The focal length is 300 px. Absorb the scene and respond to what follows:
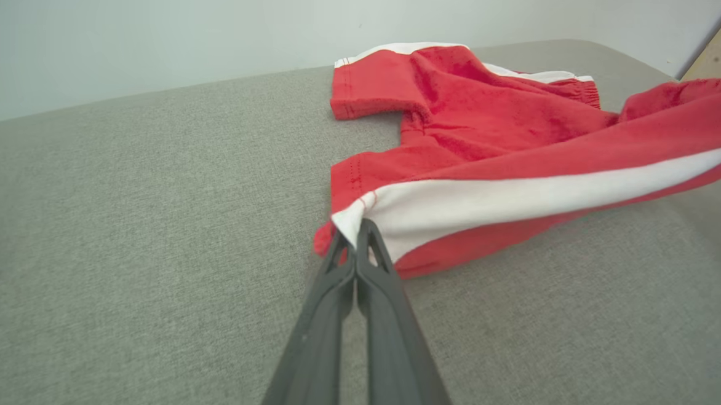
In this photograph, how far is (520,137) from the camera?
0.771 feet

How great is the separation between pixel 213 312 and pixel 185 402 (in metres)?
0.037

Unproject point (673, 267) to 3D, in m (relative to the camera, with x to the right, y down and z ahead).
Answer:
(0.205, 0.042, 0.195)

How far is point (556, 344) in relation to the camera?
0.156m

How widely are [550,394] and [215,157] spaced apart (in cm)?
24.1

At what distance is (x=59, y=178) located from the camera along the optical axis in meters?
0.194

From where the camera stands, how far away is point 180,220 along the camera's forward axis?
17.5cm

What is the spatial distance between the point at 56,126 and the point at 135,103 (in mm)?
65

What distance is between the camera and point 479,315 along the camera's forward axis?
0.519 feet

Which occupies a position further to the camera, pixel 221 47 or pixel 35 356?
pixel 221 47

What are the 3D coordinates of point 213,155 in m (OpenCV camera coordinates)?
(-0.107, -0.034, 0.215)

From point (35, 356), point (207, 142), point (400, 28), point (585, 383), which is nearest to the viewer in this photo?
point (35, 356)

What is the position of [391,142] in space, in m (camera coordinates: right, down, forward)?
(0.024, -0.047, 0.238)

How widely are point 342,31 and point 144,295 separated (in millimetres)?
479

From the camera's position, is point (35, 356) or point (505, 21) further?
point (505, 21)

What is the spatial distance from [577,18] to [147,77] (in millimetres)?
882

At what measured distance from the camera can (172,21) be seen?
0.382 m

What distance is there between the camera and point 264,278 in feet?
0.512

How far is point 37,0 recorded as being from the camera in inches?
12.14

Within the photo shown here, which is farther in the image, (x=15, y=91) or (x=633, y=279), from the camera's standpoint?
(x=15, y=91)

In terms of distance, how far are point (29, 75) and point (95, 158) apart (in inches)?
11.92

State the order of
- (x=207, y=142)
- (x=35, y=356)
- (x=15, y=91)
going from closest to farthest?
(x=35, y=356) → (x=207, y=142) → (x=15, y=91)

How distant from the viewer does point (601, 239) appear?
198mm
